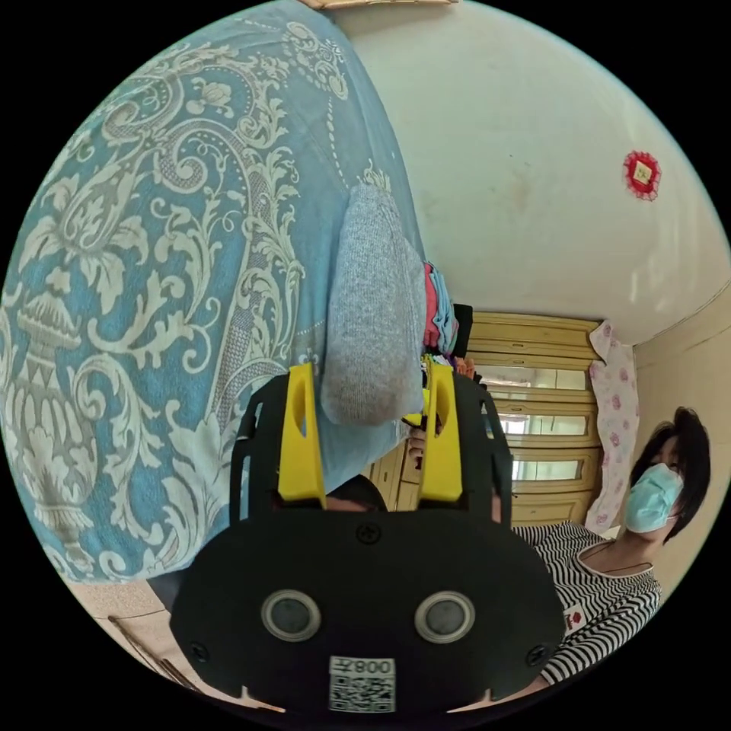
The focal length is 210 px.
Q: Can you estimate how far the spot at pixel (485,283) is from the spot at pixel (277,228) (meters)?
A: It comes to 1.593 meters.
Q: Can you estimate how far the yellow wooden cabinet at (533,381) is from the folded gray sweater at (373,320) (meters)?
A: It comes to 1.870 meters.
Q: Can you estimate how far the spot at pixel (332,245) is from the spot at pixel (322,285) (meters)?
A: It comes to 0.063 meters.
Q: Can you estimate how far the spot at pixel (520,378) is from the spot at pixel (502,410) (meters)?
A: It comes to 0.313 meters.
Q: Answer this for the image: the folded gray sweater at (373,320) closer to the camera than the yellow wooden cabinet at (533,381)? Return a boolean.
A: True
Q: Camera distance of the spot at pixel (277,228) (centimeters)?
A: About 16.1 centimeters.
